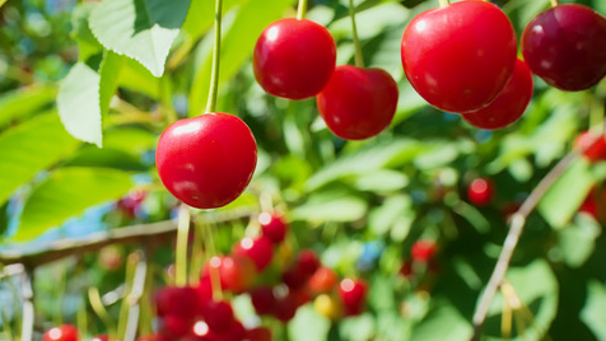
Please work out how wide the cherry at (x=460, y=55) is.
Around 0.02 m, I'd say.
Give me the depth of the cherry at (x=460, y=55).
Somewhere near 0.16 m.
Estimate how far from the lens the small green leaf at (x=144, y=19) is.
That's 0.18 m.
